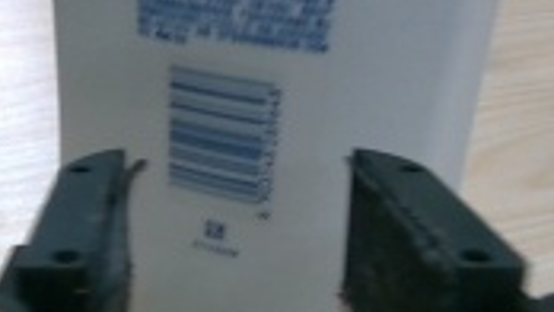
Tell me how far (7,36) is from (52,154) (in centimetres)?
11.6

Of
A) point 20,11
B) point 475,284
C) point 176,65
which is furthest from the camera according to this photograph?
point 20,11

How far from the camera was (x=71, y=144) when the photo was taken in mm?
160

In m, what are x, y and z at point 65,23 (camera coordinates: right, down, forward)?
(-0.047, -0.029, 0.148)

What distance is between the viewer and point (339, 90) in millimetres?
139

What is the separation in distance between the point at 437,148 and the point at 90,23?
78mm

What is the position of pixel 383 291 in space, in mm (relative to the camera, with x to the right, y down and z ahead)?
(14, 18, 94)

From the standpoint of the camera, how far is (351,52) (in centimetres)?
13.6

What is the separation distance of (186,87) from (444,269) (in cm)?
8.0

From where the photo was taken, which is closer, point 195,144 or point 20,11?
point 195,144

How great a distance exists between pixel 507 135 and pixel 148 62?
0.595ft

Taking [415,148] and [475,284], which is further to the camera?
[415,148]

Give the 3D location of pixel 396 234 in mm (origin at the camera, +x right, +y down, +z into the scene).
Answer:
(15, 10, 90)

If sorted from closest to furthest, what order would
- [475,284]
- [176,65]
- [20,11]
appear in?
1. [475,284]
2. [176,65]
3. [20,11]

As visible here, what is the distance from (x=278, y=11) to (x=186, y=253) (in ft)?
0.203

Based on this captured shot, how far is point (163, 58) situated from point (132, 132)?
0.020 metres

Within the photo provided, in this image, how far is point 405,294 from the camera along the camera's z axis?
0.284 ft

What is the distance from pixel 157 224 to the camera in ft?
0.525

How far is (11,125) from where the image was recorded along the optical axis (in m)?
0.260

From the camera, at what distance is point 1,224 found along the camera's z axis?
8.17 inches

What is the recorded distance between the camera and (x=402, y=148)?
147 mm

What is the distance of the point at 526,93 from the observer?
12.50 inches

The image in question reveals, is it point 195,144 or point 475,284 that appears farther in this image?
point 195,144
